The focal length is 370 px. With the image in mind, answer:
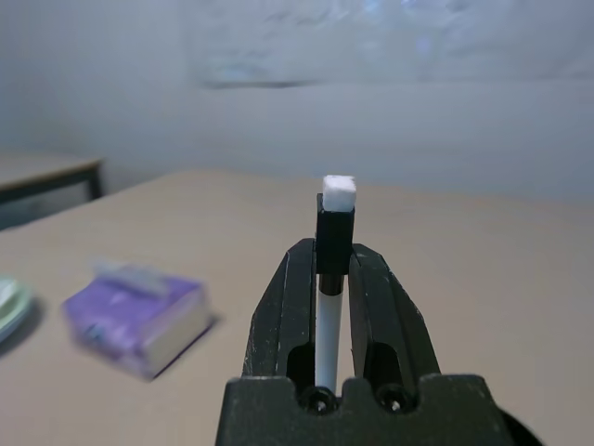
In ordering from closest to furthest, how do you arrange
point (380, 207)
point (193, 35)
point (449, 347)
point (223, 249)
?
point (449, 347), point (223, 249), point (380, 207), point (193, 35)

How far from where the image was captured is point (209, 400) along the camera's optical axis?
0.34 m

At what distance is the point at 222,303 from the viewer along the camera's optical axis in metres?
0.48

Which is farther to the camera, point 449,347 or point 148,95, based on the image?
point 148,95

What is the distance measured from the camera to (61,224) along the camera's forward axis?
74.8cm

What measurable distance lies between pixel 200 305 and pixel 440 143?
1.18 meters

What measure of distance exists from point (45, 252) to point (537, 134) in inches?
55.86

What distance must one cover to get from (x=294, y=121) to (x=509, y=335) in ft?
4.05

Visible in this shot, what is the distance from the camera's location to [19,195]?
1189 mm

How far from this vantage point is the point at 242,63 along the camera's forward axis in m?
1.49

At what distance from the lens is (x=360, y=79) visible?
134.6 cm

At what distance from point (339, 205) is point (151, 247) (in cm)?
59.7

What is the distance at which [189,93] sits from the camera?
163.0cm

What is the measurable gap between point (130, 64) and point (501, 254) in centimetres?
172.5

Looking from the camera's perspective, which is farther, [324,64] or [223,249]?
[324,64]

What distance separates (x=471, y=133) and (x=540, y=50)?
0.999ft

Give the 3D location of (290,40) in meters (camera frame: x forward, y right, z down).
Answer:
(1.382, -0.010, -0.684)

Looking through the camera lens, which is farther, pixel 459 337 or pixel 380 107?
pixel 380 107

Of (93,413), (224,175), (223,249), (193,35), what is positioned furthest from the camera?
(193,35)

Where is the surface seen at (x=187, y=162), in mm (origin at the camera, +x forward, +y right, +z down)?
(1787, -512, -288)

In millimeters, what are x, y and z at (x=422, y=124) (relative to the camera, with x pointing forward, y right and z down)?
(1328, 473, -353)

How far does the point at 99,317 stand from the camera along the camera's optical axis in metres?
0.37

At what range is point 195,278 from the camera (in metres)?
0.54
